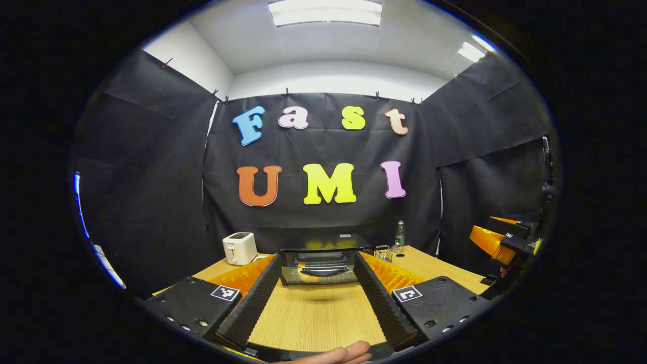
How far from the point at x=381, y=158 is the point at x=381, y=156? (in metres) 0.015
So which is further, the point at x=378, y=289 or the point at x=307, y=100? point at x=307, y=100
Can you tell if the point at x=302, y=259 is closer to the camera than the point at x=375, y=226? True or false? true
